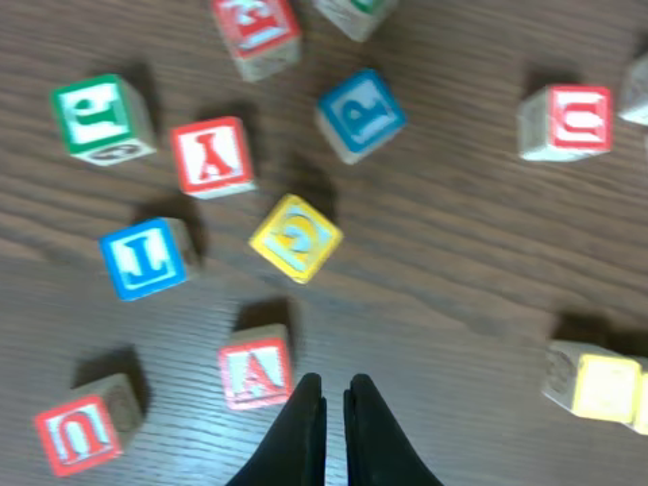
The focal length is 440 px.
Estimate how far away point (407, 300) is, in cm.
23.3
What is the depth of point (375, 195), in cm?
23.1
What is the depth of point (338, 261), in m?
0.230
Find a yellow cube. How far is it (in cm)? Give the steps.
Pixel: (297, 236)
Edge pixels: (269, 217), (325, 261)
Apparent span = √((325 − 269)² + (261 − 217)²) = 71 px
Actual span ≈ 3.2 cm
Depth = focal length × actual span / apparent span = 440 × 3.2 / 71 = 19.8 cm
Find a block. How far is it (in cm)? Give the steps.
Pixel: (100, 107)
Edge pixels: (90, 78), (115, 162)
Apparent span = √((115 − 90)² + (162 − 78)²) = 88 px
Actual span ≈ 3.9 cm
Depth = focal length × actual span / apparent span = 440 × 3.9 / 88 = 19.5 cm
